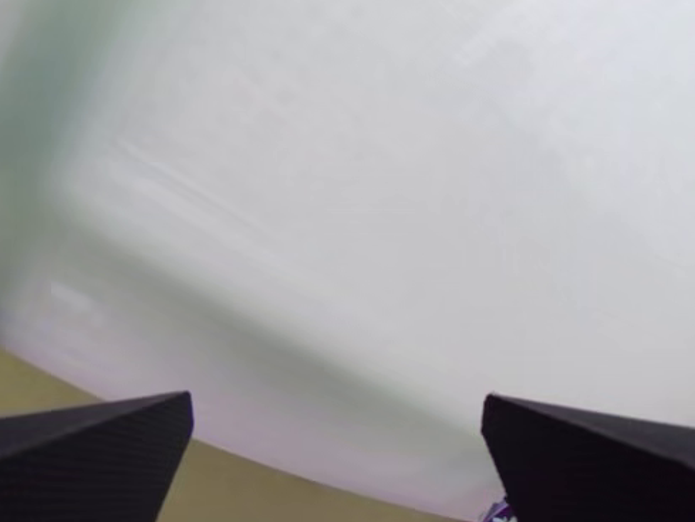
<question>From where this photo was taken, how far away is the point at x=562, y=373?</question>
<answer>66.2 centimeters.</answer>
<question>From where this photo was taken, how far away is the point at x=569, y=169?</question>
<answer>44.2 centimeters.</answer>
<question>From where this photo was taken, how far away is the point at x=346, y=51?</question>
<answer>35.7 centimeters.</answer>
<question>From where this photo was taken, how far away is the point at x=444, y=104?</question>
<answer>39.3 centimeters.</answer>
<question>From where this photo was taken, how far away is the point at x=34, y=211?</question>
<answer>41.1 centimeters.</answer>
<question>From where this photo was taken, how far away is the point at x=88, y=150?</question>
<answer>38.1 centimeters.</answer>
